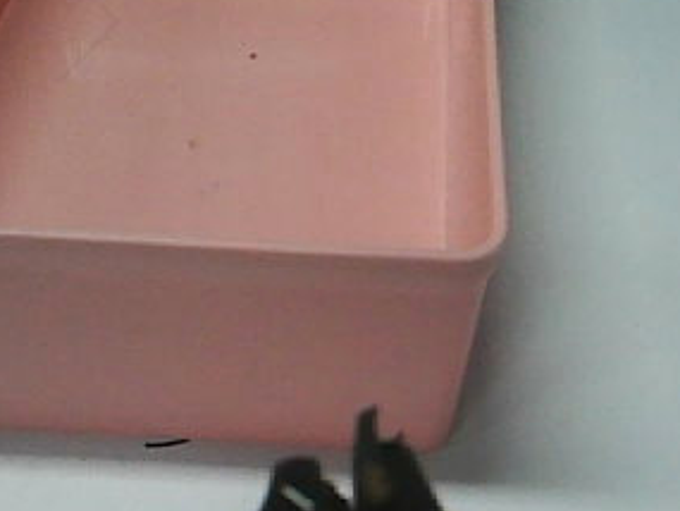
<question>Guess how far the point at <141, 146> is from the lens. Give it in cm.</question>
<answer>That's 50.4 centimetres.</answer>
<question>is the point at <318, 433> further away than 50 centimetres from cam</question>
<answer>No.</answer>
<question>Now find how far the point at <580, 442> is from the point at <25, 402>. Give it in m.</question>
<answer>Estimated: 0.185 metres.</answer>
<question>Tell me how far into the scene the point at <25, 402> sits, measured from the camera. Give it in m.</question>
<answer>The depth is 0.384 metres.</answer>
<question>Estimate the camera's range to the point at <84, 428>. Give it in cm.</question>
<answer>Looks like 39.4 centimetres.</answer>
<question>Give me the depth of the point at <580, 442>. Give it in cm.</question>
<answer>Close to 40.0 centimetres.</answer>
